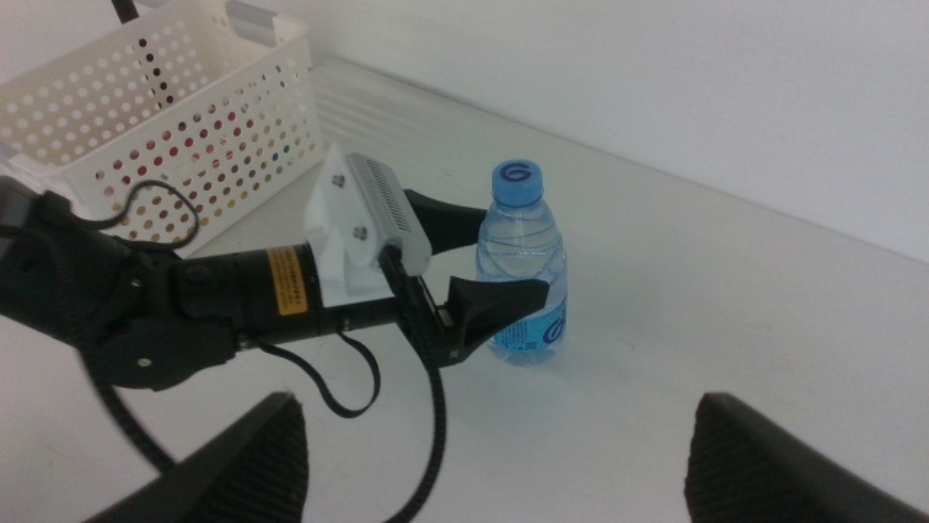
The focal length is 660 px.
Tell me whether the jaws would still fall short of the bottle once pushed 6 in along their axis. yes
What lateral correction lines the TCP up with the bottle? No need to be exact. right 1 in
